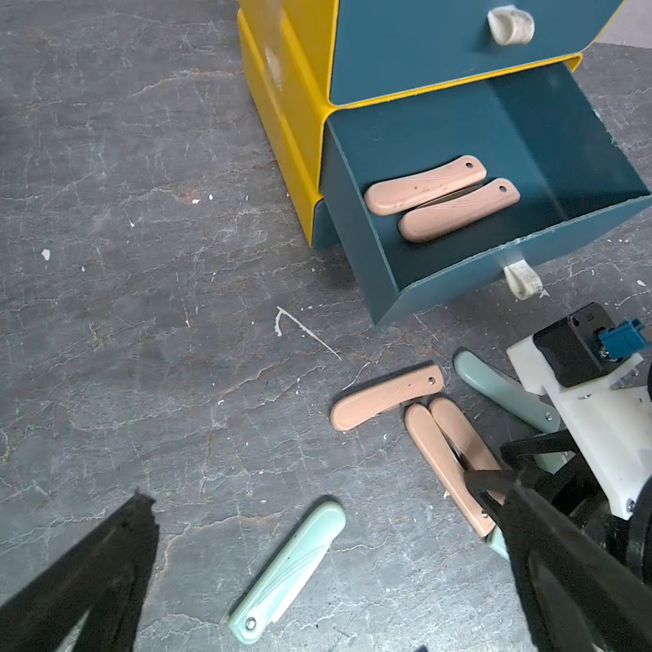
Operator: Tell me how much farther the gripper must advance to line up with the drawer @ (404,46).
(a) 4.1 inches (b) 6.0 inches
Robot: (b)
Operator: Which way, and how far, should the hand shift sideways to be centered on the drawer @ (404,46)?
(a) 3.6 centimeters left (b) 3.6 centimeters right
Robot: (b)
